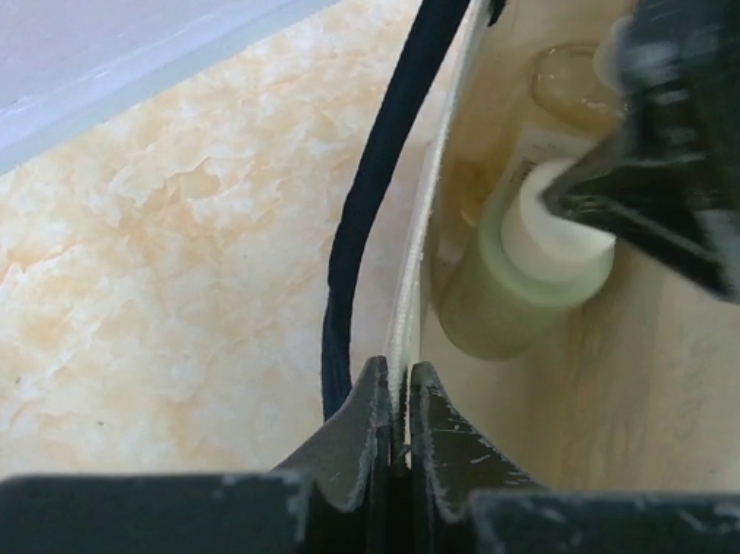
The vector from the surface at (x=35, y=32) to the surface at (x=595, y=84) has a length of 0.353 metres.
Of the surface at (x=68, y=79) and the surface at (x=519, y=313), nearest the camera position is the surface at (x=519, y=313).
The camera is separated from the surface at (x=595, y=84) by 0.267 metres.
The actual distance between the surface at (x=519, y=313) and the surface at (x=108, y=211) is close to 0.287 metres.
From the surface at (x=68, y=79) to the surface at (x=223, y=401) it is 0.262 metres.
